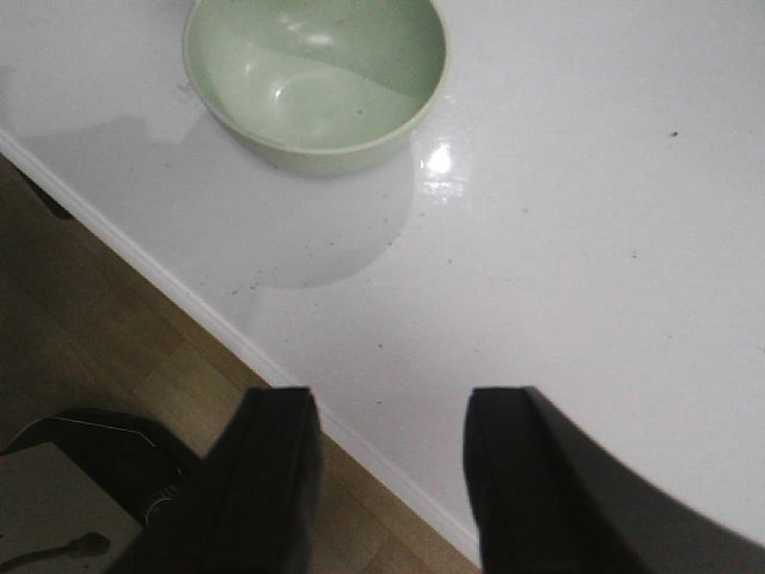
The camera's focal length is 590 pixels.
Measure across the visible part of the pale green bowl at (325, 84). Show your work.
Actual size ≈ 12.1 cm
Edge pixels: (194, 87), (438, 87)
Size in the image = 438 - 194 = 244 px
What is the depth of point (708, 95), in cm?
38.5
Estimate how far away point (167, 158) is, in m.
0.338
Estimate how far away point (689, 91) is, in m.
0.384
